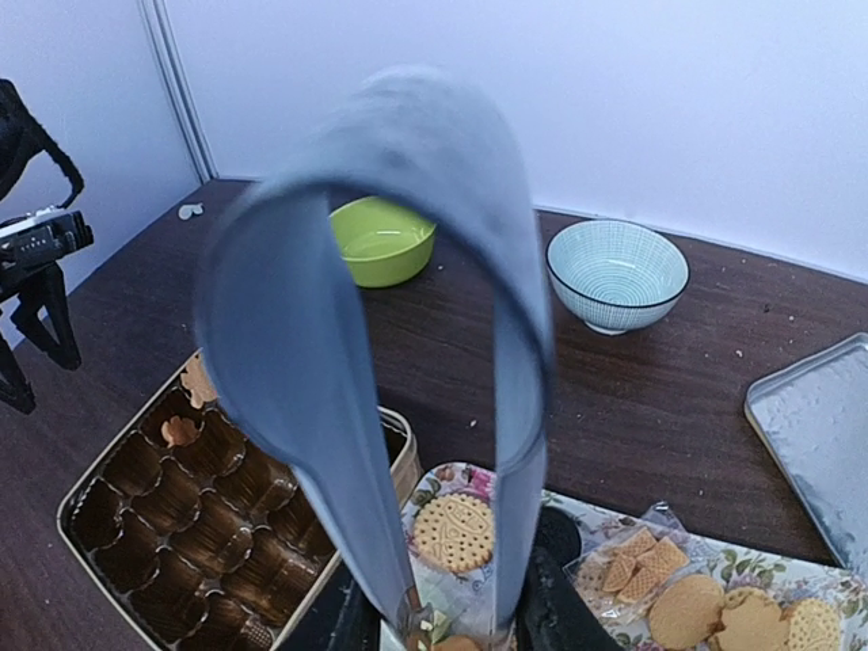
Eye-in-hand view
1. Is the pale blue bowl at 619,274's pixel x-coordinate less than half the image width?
no
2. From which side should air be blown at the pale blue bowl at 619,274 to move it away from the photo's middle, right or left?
left
